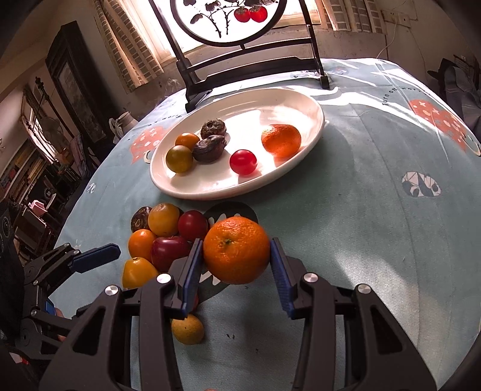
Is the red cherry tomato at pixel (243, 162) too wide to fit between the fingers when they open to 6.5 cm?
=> No
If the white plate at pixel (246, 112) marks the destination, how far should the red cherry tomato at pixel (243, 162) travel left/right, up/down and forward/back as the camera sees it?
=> 1.0 cm right, then 11.6 cm up, then 11.9 cm forward
